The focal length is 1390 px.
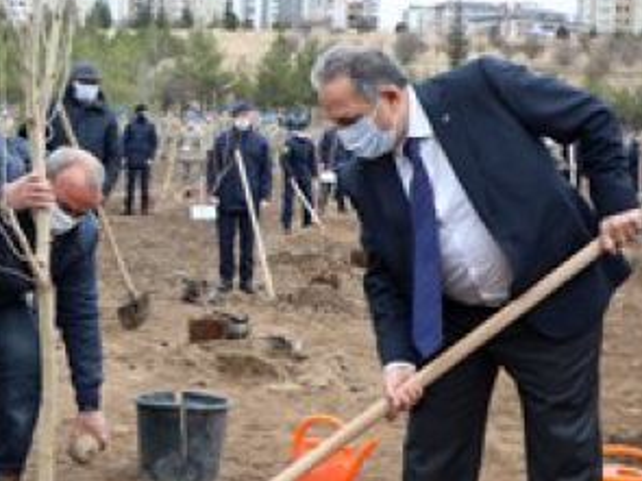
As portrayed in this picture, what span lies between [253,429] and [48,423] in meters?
2.98

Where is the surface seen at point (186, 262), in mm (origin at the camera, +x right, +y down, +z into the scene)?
(-1574, 255, 16213)

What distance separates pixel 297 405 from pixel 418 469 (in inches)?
146

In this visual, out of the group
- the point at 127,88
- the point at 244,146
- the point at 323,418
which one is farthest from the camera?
the point at 127,88

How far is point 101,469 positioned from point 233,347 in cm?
339

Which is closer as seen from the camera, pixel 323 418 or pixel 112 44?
pixel 323 418

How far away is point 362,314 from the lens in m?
12.4

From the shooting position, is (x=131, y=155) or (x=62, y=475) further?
(x=131, y=155)

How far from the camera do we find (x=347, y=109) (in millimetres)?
3998

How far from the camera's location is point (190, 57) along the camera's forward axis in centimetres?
5581

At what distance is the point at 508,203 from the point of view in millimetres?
4065

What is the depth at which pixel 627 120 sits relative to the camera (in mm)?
54698

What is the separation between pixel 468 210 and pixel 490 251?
0.13 meters

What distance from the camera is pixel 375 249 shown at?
14.0 feet

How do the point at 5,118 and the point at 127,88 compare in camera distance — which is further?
the point at 127,88

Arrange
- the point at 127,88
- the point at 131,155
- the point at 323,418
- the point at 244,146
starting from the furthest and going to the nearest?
the point at 127,88, the point at 131,155, the point at 244,146, the point at 323,418

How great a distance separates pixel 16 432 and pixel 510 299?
2.07 meters

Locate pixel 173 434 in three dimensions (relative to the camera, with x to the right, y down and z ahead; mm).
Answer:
(-606, 795, 5686)

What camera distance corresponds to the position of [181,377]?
8.53 metres

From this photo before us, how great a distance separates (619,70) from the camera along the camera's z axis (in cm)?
7825

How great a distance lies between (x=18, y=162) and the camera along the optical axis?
498 centimetres

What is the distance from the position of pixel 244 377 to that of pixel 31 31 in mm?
4748

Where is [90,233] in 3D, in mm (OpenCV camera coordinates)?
(-862, -24, 5156)
